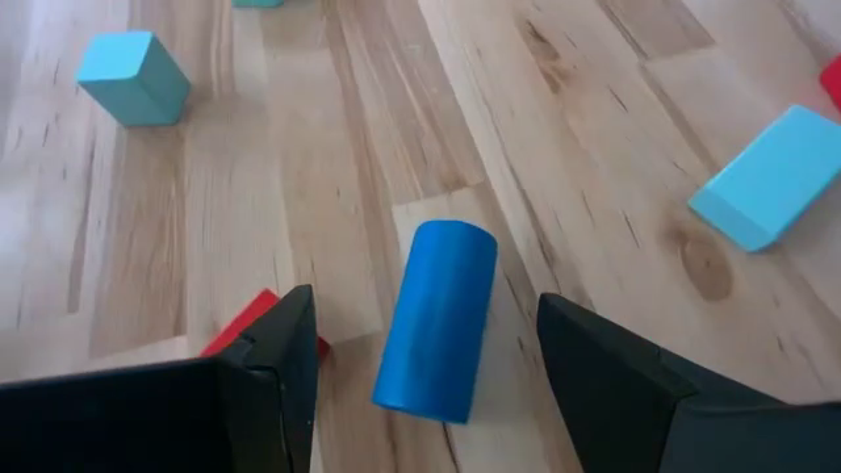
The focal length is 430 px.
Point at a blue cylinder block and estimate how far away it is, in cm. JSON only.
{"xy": [438, 319], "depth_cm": 13.1}
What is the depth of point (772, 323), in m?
0.147
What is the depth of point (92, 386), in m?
0.039
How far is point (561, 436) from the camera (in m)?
0.136
